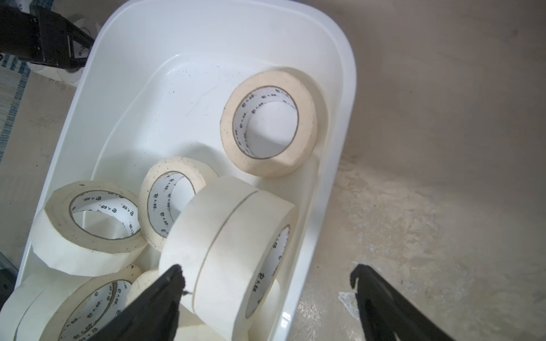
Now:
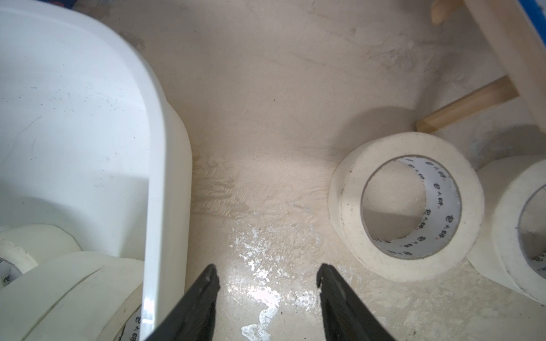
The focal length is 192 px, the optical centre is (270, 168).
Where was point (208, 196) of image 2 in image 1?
hidden
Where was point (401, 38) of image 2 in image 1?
out of view
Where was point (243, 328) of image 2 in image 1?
[340, 293]
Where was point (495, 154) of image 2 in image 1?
out of view
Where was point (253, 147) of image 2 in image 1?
[381, 131]
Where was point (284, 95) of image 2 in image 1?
[422, 88]
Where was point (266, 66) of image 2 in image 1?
[407, 62]
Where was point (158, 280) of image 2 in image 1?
[328, 197]
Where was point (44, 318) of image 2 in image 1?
[243, 202]
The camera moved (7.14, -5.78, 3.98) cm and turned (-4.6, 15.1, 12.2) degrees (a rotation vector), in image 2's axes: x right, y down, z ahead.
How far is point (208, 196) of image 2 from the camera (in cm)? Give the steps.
Match in image 1: hidden, so can't triangulate
Estimated depth ≈ 20.2 cm
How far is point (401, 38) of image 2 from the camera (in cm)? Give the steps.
Match in image 1: out of view, so can't triangulate
Estimated depth ≈ 19.2 cm
